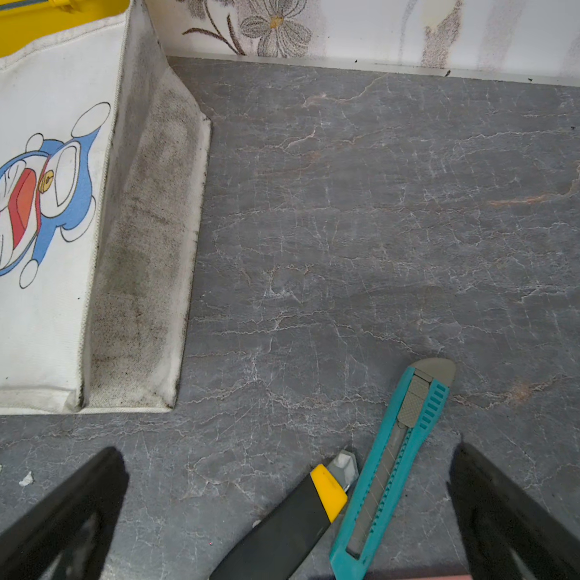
**Question:** Quick one, camera's view: which side of the teal cutter at <420, 395> is farther from the gripper, left or right?
Options: right | left
**Answer:** right

**Question:** A curtain drawn across the picture starting from the left side would cover which first, the black-and-yellow cutter at <279, 542> or the teal cutter at <420, 395>?
Options: the black-and-yellow cutter | the teal cutter
**Answer:** the black-and-yellow cutter

